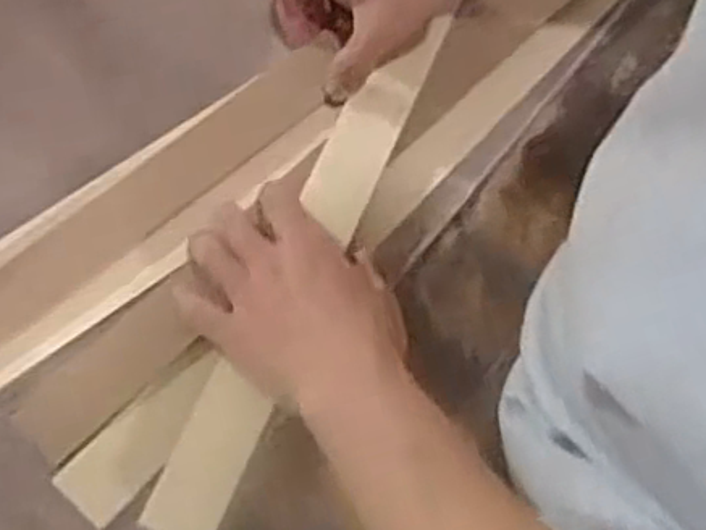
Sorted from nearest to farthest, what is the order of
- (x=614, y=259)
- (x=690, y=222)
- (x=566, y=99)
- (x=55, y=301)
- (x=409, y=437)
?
1. (x=690, y=222)
2. (x=614, y=259)
3. (x=409, y=437)
4. (x=55, y=301)
5. (x=566, y=99)

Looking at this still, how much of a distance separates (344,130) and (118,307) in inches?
7.01

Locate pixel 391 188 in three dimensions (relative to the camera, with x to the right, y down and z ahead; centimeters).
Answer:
(2.4, -4.8, 62.6)

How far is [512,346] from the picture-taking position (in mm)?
574

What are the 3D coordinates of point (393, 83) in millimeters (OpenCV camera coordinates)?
(26, -117, 648)

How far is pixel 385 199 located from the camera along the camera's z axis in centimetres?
62.1

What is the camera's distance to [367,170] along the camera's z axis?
627mm

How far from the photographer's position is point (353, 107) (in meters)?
0.641

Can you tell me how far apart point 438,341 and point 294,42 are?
0.224 metres

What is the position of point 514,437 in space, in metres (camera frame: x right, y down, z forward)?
(0.083, 0.089, 0.522)

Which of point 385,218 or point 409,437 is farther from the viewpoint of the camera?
point 385,218

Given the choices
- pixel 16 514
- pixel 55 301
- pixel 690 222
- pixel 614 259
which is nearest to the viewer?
pixel 690 222

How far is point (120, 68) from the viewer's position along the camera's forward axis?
2.114ft

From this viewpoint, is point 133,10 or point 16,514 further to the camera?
point 133,10

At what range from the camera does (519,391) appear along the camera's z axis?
510mm

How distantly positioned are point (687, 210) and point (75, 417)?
371mm

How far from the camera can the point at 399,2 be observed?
1.913 feet

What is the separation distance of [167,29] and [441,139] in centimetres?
19.4

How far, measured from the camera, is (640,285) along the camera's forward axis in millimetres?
352

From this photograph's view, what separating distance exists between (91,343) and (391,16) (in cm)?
26.1

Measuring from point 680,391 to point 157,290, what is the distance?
1.199 feet

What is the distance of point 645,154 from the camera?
1.356 ft
